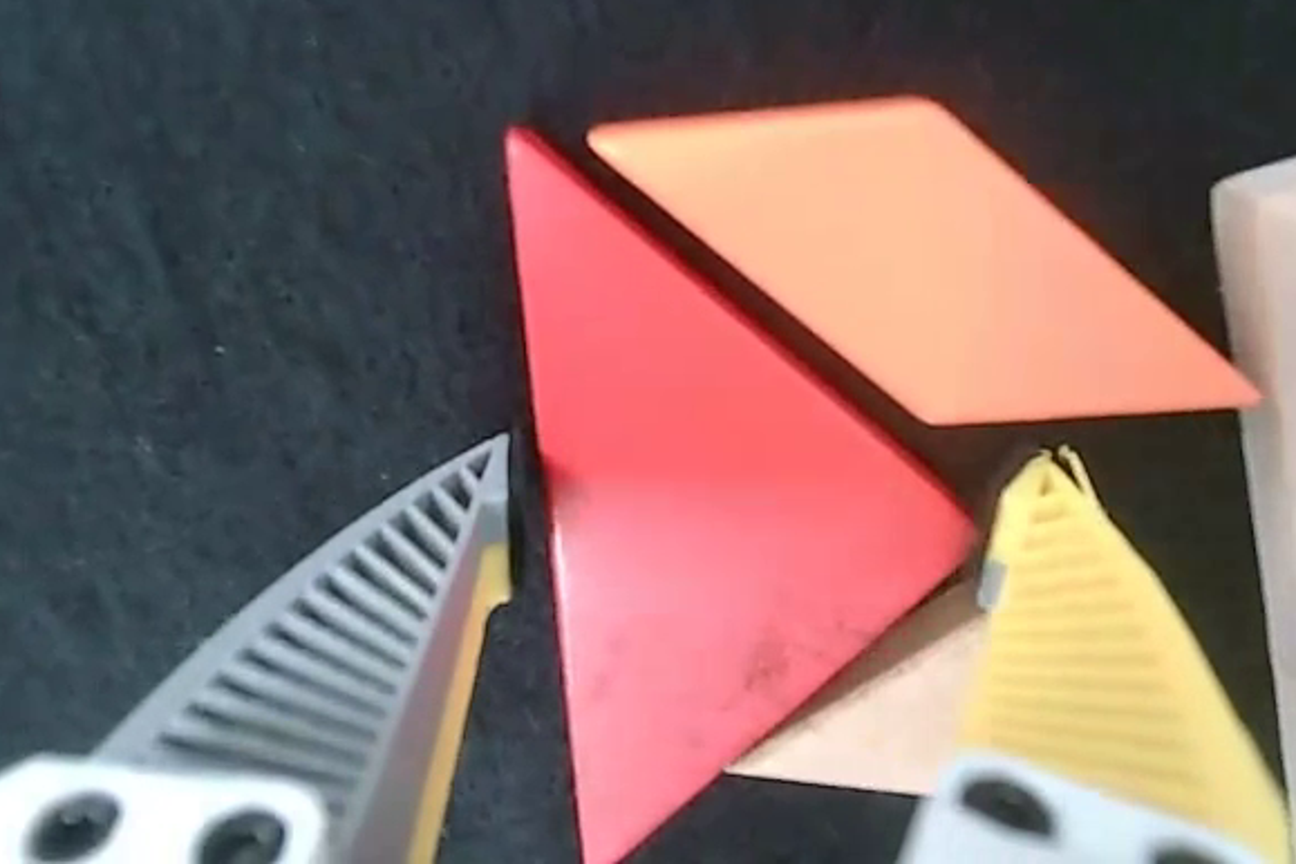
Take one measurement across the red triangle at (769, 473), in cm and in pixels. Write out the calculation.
Real span ≈ 3.8 cm
Edge pixels: (551, 498), (909, 458)
Span in pixels = √((909 − 551)² + (498 − 458)²) = 360 px
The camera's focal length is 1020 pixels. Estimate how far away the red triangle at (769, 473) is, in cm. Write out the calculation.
Distance = focal length × real span ÷ span in pixels = 1020 × 3.8 ÷ 360 = 10.8 cm
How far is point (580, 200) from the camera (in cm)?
10.0
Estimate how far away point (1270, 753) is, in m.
0.123
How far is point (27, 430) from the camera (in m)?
0.119
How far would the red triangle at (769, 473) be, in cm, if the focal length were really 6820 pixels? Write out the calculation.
Distance = focal length × real span ÷ span in pixels = 6820 × 3.8 ÷ 360 = 72.0 cm
